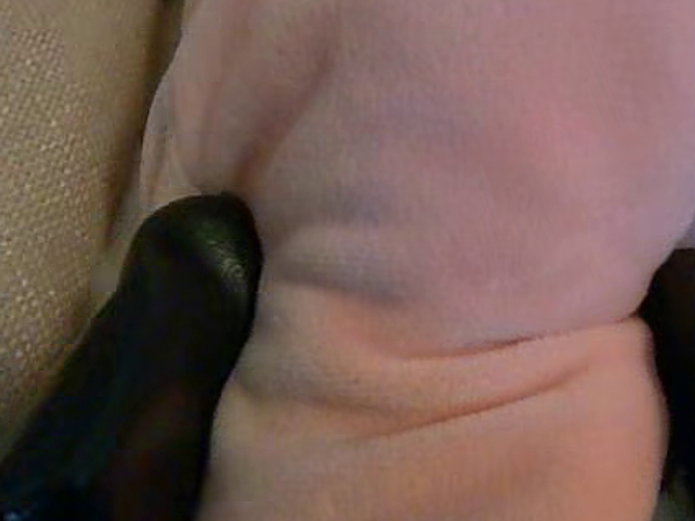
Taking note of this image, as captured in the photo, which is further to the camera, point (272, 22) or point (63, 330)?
point (63, 330)

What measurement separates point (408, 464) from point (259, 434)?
0.054 feet

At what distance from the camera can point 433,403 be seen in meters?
0.065

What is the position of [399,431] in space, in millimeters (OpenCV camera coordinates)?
(5, 16, 65)

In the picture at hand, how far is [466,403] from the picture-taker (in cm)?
6.5

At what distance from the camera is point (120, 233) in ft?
0.393

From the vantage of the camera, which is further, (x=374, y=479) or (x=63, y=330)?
(x=63, y=330)

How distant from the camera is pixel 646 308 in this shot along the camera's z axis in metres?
0.081

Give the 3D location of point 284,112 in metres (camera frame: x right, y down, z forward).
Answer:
(-0.007, -0.016, 0.074)

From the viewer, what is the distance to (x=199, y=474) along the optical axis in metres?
0.074

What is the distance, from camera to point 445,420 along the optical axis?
0.065 meters

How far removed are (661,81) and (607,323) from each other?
27mm

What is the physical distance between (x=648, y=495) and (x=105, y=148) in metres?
0.102

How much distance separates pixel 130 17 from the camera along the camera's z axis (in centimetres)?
13.7

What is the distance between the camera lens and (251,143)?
81 millimetres

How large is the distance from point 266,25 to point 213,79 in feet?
0.047

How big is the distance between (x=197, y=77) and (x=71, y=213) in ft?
0.131

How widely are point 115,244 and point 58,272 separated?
13mm

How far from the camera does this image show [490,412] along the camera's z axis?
0.215 ft

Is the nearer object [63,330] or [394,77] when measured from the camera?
[394,77]

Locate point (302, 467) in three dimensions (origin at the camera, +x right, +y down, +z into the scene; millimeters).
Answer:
(-4, 20, 67)
